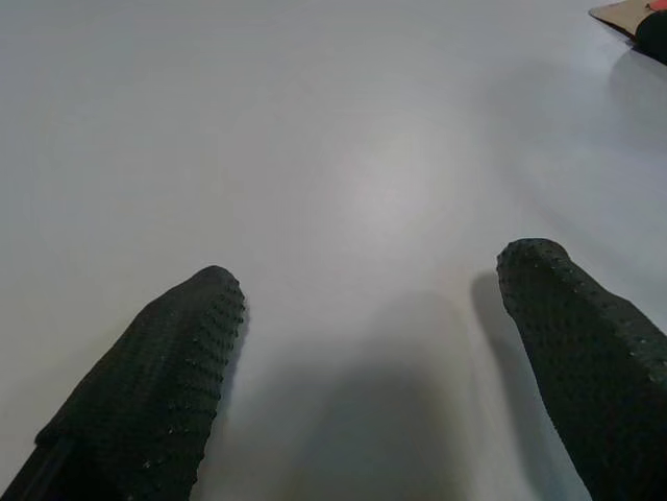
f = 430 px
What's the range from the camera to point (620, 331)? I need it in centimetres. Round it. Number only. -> 7
